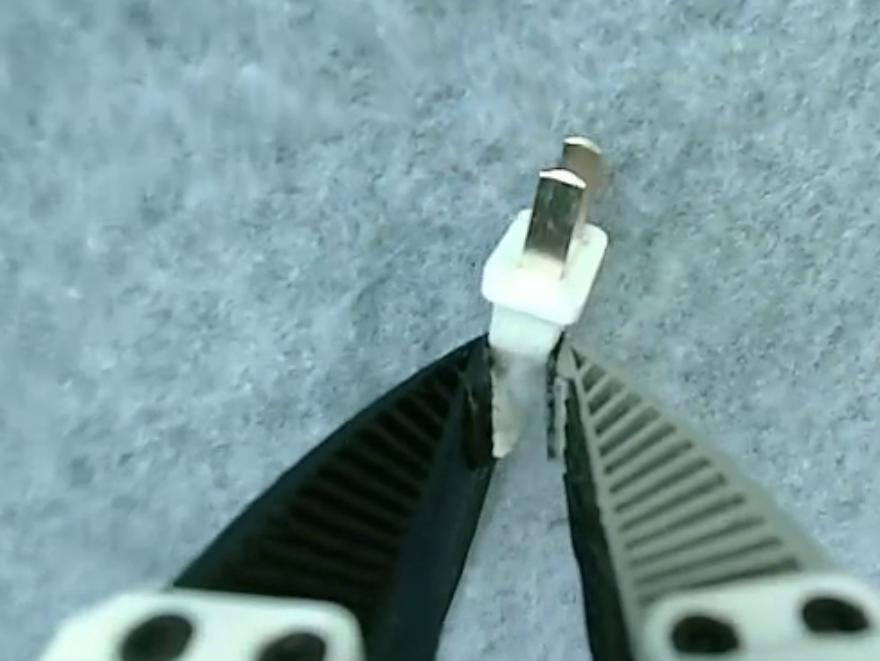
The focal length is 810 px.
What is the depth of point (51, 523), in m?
0.120
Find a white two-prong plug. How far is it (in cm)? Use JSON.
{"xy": [540, 271], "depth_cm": 11.4}
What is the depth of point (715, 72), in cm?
13.4
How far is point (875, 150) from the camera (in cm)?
15.8
